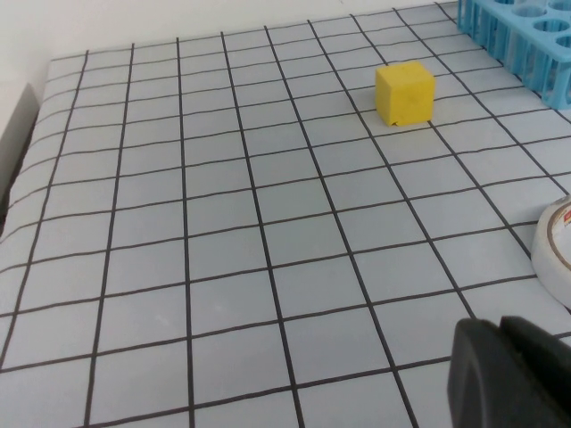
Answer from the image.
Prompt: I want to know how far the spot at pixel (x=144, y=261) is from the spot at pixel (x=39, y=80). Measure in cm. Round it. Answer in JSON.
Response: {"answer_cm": 42}

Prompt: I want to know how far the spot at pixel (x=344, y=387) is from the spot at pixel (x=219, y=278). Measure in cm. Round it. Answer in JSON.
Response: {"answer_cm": 11}

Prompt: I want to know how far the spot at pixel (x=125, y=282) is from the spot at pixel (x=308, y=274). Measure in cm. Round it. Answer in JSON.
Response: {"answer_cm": 11}

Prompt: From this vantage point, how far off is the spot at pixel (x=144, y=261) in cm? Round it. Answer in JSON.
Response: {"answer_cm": 35}

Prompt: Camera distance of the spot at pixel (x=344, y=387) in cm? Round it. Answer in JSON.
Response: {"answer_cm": 27}

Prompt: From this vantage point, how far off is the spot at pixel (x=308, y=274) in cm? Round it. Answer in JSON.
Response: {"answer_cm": 33}

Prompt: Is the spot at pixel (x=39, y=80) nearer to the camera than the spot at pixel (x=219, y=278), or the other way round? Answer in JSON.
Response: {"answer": "spot at pixel (x=219, y=278)"}

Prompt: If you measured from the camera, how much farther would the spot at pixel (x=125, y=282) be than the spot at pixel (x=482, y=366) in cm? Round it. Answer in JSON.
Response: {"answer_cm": 25}

